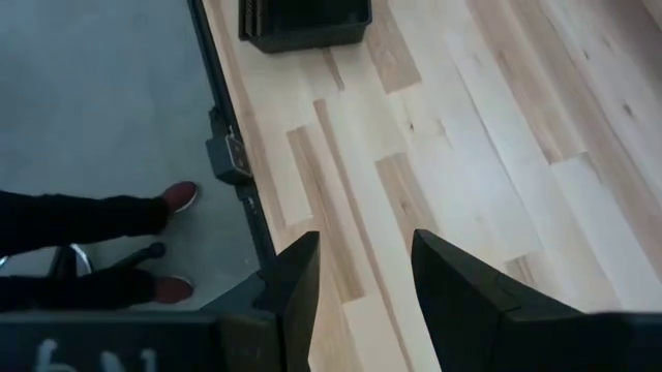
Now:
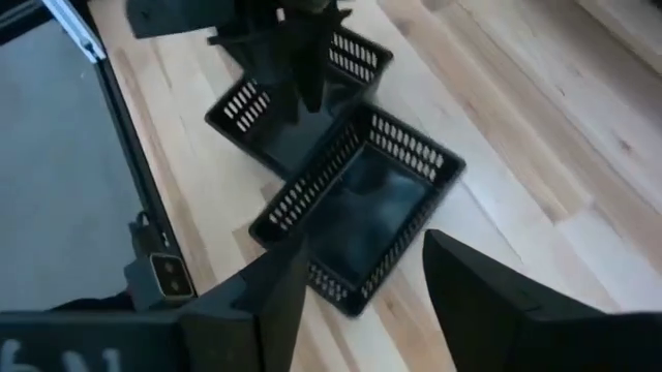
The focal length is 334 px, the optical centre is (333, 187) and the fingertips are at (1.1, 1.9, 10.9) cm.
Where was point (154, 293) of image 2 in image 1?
[227, 163]
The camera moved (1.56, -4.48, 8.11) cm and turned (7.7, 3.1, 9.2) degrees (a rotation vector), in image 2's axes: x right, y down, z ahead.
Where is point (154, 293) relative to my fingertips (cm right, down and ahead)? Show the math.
Match in image 1: (227, 163)
Lens distortion: small
Corrected for the turn = (227, 163) rotated by (-7.7, -3.1, -9.2) degrees = (208, 227)
Parallax in y = 227 − 293 = -66 px
Pixels from centre = 227 − 187 = 40 px
Depth = (focal length × move down − pixels from centre × move ahead) / parallax = (334 × (-4.48) − 40 × 8.11) / (-66) = (-1496.32 − 324.4) / (-66) = -1820.72 / (-66) = 27.6 cm
Right of the camera ≈ -14.9 cm
Down from the camera ≈ 8.9 cm
From the fingertips = (right, down, depth) − fingertips = (-14.9, 8.9, 27.6) − (1.1, 1.9, 10.9) = (-16.0, 7.0, 16.7) cm
Between the fingers? no
